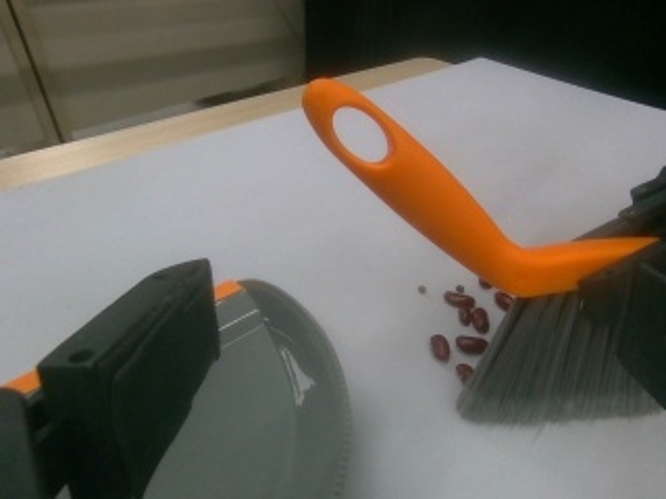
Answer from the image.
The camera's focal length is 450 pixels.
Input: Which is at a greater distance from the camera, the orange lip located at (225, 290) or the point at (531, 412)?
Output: That's the orange lip located at (225, 290).
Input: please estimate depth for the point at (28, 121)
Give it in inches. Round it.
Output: It's 50 inches away.
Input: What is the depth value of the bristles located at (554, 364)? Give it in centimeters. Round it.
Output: 19 centimeters.
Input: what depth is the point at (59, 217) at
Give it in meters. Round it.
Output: About 0.31 meters from the camera.
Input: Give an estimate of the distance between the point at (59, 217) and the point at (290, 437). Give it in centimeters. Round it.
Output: It comes to 22 centimeters.
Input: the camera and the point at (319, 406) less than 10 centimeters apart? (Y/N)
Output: N
